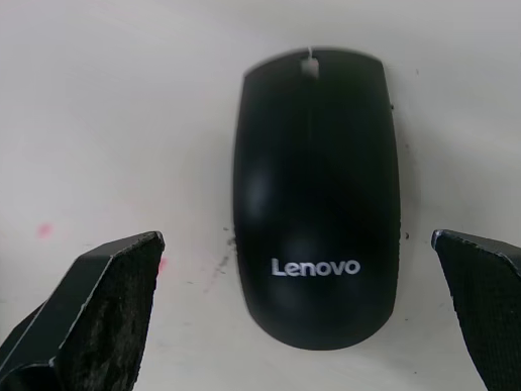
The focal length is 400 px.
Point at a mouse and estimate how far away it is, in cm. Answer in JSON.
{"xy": [316, 197], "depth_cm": 12.6}
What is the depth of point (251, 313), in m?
0.135
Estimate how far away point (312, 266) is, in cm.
12.2
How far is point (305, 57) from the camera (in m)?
0.154
